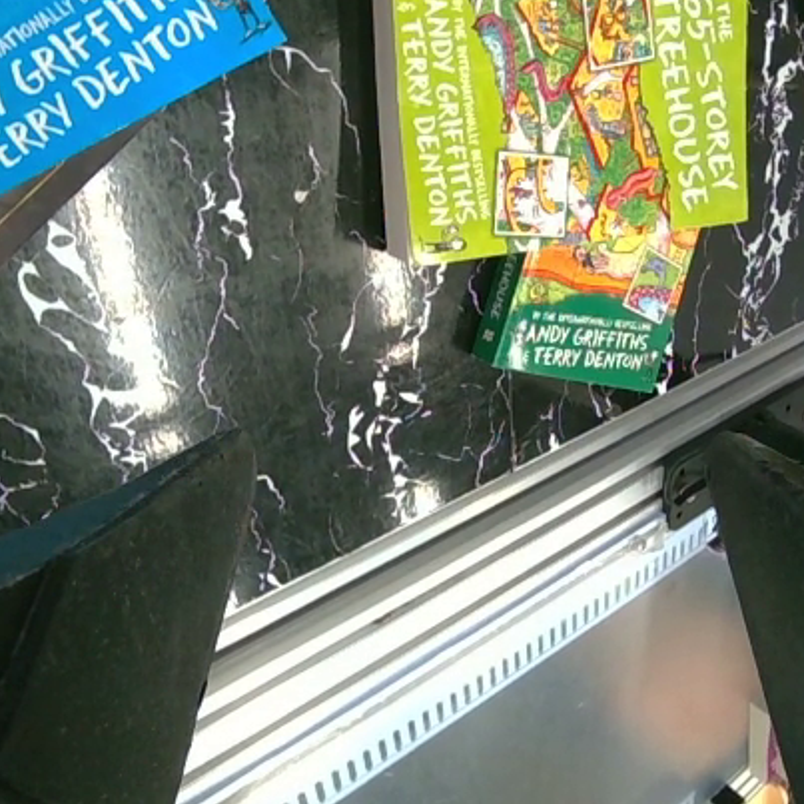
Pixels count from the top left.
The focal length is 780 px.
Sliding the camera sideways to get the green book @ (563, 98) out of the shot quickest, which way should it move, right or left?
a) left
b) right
a
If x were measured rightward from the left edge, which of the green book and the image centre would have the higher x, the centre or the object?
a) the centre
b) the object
b
